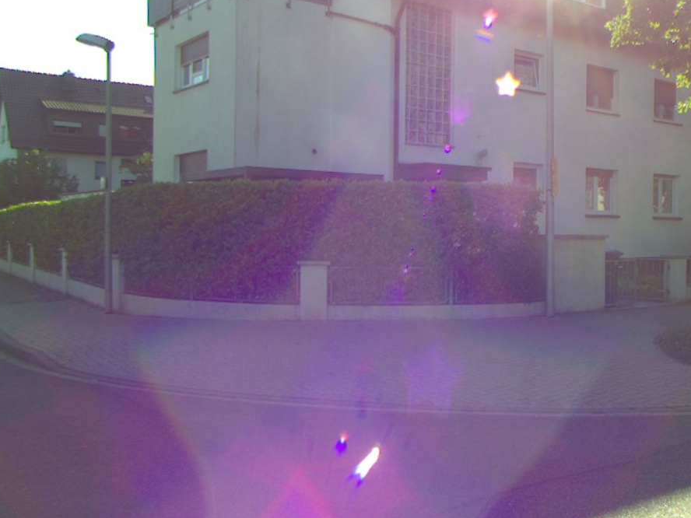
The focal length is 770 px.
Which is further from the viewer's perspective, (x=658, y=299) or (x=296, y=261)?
(x=658, y=299)

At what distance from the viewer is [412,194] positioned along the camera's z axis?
38.9ft

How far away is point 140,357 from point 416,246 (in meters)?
4.46

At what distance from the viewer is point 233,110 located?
57.5 feet

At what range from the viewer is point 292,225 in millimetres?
11923

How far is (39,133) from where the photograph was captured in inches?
2054

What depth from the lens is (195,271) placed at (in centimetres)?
1267

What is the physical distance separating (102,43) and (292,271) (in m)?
5.33

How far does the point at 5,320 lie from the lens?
12822 mm

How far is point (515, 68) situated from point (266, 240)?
960 cm

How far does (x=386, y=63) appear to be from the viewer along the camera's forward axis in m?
16.9

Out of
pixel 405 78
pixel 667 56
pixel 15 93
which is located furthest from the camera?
pixel 15 93

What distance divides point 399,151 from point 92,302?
6.90m

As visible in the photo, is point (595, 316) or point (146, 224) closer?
point (595, 316)

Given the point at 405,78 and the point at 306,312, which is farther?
the point at 405,78

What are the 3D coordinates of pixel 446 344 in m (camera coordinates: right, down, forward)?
(1.28, 1.03, 9.75)

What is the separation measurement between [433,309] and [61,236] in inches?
395

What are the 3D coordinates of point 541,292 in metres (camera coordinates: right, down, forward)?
(3.35, 0.54, 12.92)

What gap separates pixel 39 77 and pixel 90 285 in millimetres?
45777

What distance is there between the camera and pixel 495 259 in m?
12.1

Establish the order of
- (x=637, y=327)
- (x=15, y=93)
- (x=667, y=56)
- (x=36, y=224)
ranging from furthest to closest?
1. (x=15, y=93)
2. (x=36, y=224)
3. (x=637, y=327)
4. (x=667, y=56)

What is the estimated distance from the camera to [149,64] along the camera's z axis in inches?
842

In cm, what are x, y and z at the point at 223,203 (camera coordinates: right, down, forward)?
(-187, -84, 1221)
